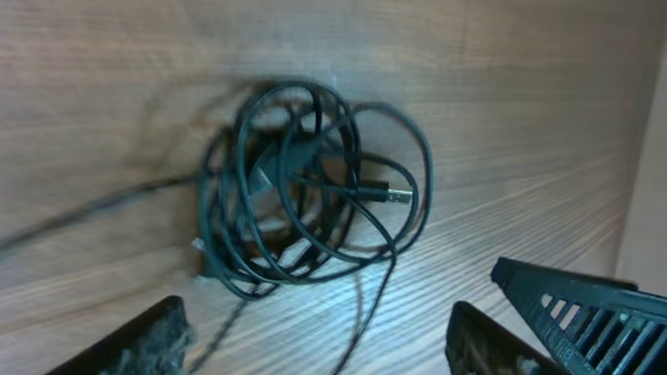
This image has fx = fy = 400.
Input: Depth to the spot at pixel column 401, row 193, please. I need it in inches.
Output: ~11.0 in
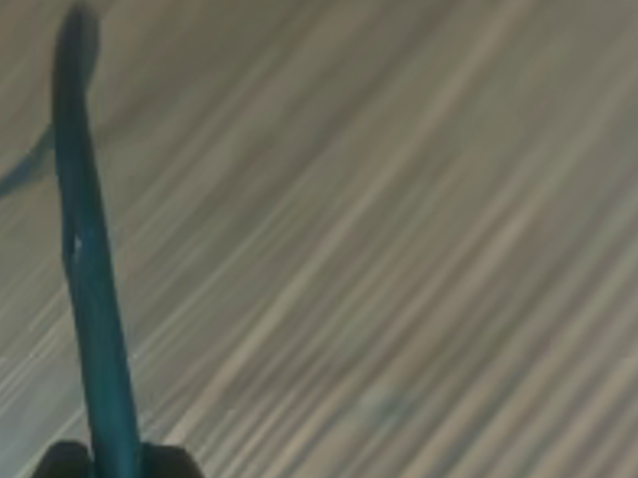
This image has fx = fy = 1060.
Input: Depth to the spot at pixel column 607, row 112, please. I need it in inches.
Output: ~11.1 in
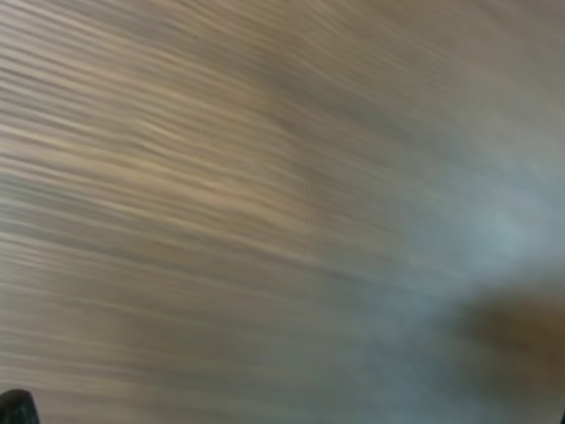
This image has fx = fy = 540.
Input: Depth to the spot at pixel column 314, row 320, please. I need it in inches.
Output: ~8.0 in
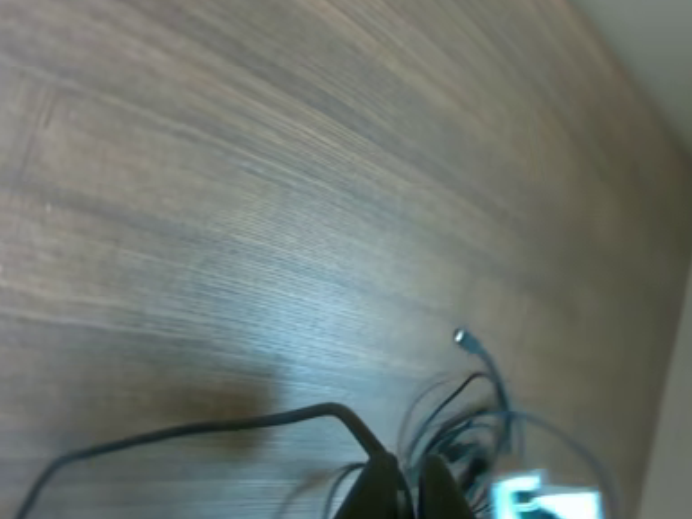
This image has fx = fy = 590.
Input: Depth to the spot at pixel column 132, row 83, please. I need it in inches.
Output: ~11.7 in
